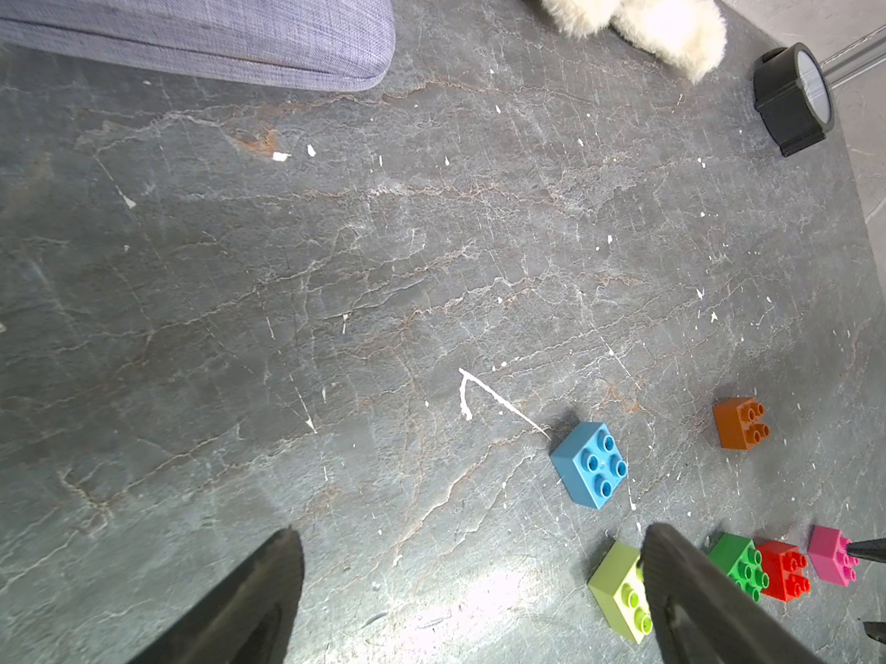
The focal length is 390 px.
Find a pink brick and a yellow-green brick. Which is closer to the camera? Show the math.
Pink brick: at (831, 562), depth ≈ 34.9 cm
Yellow-green brick: at (617, 588), depth ≈ 21.3 cm
Comparison: 21.3 < 34.9
Closer: yellow-green brick
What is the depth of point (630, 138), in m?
0.32
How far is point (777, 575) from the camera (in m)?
0.30
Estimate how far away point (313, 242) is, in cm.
17.6
